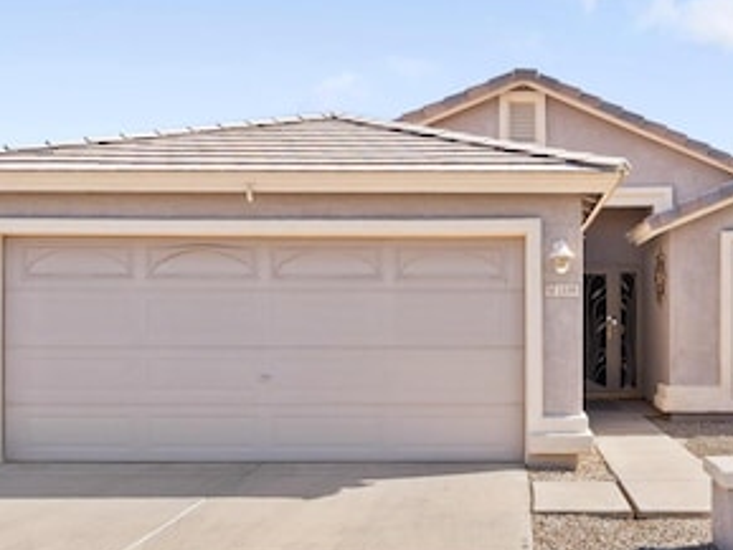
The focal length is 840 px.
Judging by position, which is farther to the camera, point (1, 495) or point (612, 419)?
point (612, 419)

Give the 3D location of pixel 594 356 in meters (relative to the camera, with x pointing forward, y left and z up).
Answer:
(16.59, -4.68, -1.65)

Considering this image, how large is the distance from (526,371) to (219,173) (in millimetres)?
4141

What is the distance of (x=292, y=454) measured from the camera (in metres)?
10.0

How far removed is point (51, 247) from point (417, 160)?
4394 mm

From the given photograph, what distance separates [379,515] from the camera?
24.3 feet

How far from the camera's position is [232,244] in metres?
10.4

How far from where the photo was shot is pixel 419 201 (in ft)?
32.4

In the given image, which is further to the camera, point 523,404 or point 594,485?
point 523,404

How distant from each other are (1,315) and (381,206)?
15.1ft

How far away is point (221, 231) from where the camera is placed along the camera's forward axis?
10.3 meters

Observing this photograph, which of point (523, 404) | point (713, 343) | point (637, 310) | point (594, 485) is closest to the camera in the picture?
point (594, 485)

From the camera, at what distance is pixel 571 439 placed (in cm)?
910

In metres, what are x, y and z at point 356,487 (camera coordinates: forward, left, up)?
(8.53, 0.08, -2.16)

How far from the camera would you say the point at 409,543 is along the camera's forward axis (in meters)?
6.52

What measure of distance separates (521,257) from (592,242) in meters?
7.65

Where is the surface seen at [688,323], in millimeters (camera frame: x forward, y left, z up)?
(13014, -5260, -771)

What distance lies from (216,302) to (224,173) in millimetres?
1513

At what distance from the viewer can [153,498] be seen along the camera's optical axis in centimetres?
847

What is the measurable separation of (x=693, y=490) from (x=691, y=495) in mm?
225

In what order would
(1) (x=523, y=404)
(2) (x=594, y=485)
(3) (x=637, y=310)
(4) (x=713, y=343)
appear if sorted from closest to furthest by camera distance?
(2) (x=594, y=485) < (1) (x=523, y=404) < (4) (x=713, y=343) < (3) (x=637, y=310)

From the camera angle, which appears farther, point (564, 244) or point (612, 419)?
point (612, 419)

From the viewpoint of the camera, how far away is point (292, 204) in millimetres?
10133
